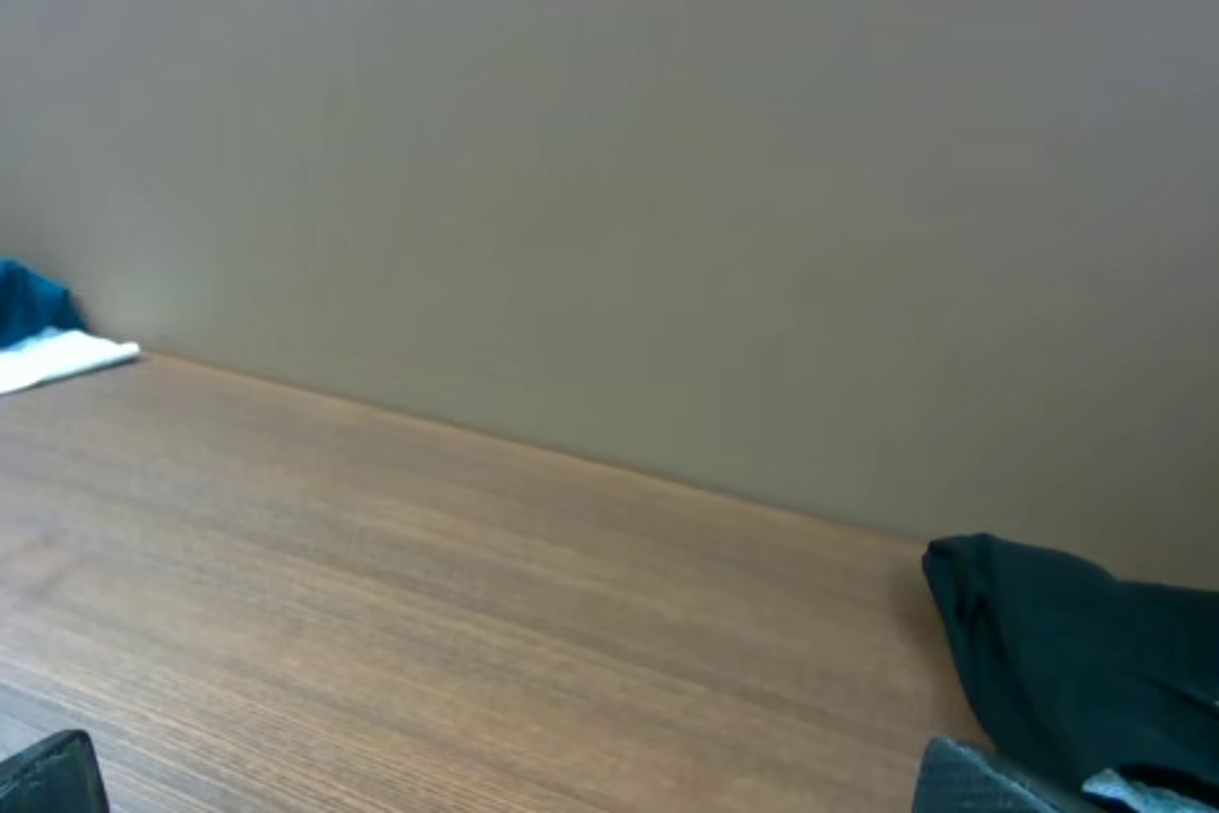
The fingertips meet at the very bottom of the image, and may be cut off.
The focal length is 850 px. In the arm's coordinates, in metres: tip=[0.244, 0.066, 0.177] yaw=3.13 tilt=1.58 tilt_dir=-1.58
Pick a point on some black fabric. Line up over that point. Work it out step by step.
Black fabric: pixel (1123, 676)
Spot straight below the gripper: below the image
Offset right in the image: about 0.299 m
Offset up in the image: about 0.248 m
Image right, in the arm's axes = (cos(yaw), sin(yaw)) = (cos(3.13), sin(3.13)) = (-1.000, 0.012)
Image up, in the arm's axes = (-sin(yaw), cos(yaw)) = (-0.012, -1.000)
Move = offset right * image right + offset up * image up = 0.299 * (-1.000, 0.012) + 0.248 * (-0.012, -1.000) = (-0.302, -0.244) m
New position = tip + move = (0.244, 0.066) + (-0.302, -0.244) = (-0.058, -0.178) m
Distance to move = sqrt((-0.302)^2 + (-0.244)^2) = 0.388 m
Lined up already (within 0.02 m)? 0.388 >= 0.02, so no
